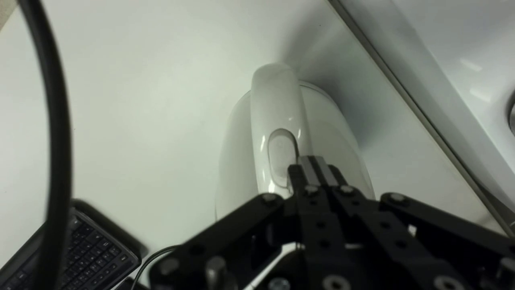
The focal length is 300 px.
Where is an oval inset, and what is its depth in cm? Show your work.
Position in the image: (280, 155)
Edges: (268, 159), (297, 157)
Apparent span = √((297 − 268)² + (159 − 157)²) = 29 px
Actual span ≈ 1.6 cm
Distance = focal length × actual span / apparent span = 300 × 1.6 / 29 = 16.6 cm
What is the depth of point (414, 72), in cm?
33.2
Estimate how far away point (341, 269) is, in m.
0.08
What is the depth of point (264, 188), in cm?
17.1
